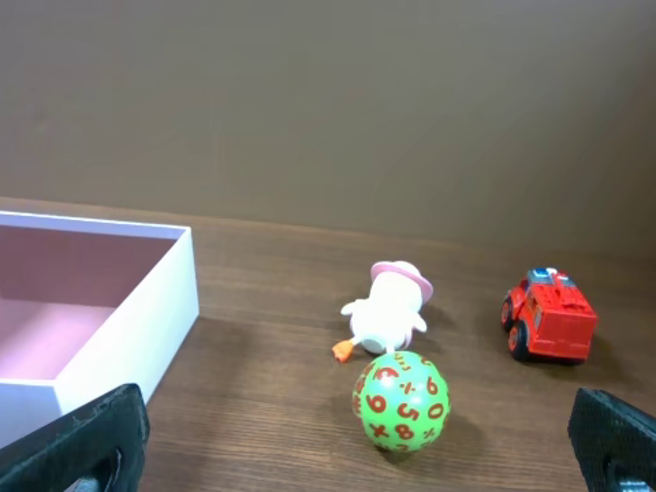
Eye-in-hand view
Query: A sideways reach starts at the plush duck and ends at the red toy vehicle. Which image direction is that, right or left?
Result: Right.
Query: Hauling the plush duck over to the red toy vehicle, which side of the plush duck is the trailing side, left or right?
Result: Left.
